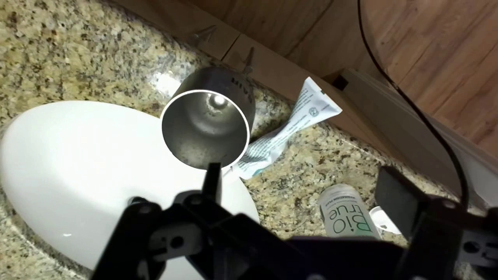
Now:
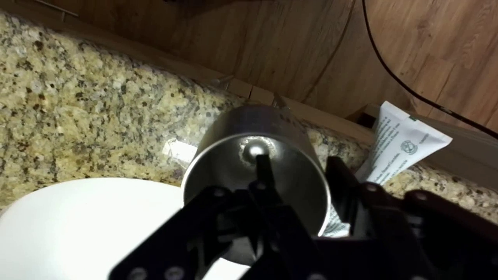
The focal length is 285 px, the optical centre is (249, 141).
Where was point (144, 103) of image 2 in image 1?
[134, 50]
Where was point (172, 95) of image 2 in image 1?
[156, 47]
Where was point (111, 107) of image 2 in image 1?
[109, 49]
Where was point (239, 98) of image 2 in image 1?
[206, 57]
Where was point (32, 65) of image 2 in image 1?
[48, 5]
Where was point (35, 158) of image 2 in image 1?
[47, 79]
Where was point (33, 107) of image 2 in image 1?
[47, 39]
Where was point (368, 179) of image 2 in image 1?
[283, 129]
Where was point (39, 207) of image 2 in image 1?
[48, 117]
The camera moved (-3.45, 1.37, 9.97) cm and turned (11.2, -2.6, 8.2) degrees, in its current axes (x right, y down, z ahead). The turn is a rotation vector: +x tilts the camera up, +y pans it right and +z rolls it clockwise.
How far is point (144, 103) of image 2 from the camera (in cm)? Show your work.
In image 1: (134, 50)
Lens distortion: small
With the camera's turn undone = (134, 50) rotated by (-11.2, 2.6, -8.2) degrees = (145, 125)
Parallax in y = 125 − 103 = 22 px
Pixels from centre = 125 − 141 = -16 px
Depth = (focal length × move down − pixels from centre × move ahead) / parallax = (285 × 1.37 − (-16) × 9.97) / 22 = (390.45 − (-159.52)) / 22 = 549.97 / 22 = 25.0 cm
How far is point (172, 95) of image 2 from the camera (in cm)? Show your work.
In image 1: (156, 47)
Lens distortion: small
With the camera's turn undone = (156, 47) rotated by (-11.2, 2.6, -8.2) degrees = (165, 119)
Parallax in y = 119 − 95 = 24 px
Pixels from centre = 119 − 141 = -22 px
Depth = (focal length × move down − pixels from centre × move ahead) / parallax = (285 × 1.37 − (-22) × 9.97) / 24 = (390.45 − (-219.34)) / 24 = 609.79 / 24 = 25.4 cm
